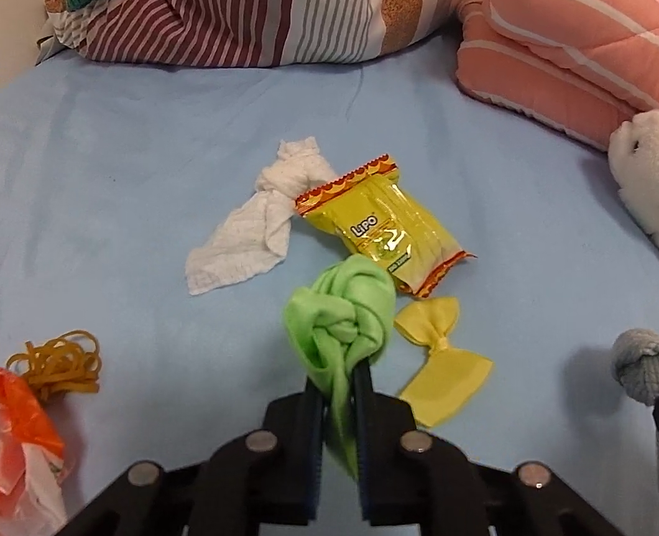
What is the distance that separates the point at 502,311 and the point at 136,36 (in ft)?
1.412

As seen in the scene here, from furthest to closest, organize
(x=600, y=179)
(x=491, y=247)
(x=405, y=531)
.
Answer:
(x=600, y=179), (x=491, y=247), (x=405, y=531)

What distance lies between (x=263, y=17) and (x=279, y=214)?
0.745 feet

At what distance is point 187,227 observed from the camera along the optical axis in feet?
0.720

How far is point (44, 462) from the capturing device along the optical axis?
102mm

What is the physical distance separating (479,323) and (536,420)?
0.061m

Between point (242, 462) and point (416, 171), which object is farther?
point (416, 171)

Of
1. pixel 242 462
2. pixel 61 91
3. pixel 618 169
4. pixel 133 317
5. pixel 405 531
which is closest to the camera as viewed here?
pixel 242 462

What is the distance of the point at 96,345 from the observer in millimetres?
168

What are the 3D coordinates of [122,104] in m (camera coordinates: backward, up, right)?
(-0.307, 0.159, -0.202)

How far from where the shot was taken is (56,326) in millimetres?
173

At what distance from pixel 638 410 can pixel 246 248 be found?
252 millimetres

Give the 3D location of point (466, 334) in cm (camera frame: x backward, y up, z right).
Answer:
(-18.8, -3.4, 7.1)

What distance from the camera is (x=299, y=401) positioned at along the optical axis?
0.318 feet

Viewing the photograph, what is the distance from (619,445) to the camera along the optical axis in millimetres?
148

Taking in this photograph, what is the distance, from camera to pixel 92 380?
0.517 ft

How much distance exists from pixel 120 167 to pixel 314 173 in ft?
0.508

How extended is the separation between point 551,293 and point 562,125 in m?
0.219

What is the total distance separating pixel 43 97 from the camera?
328 mm

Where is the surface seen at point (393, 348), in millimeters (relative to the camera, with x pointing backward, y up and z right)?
(-182, -39, 31)

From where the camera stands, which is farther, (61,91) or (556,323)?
(61,91)

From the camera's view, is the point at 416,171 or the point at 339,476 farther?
the point at 416,171

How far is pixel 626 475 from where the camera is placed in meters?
0.137
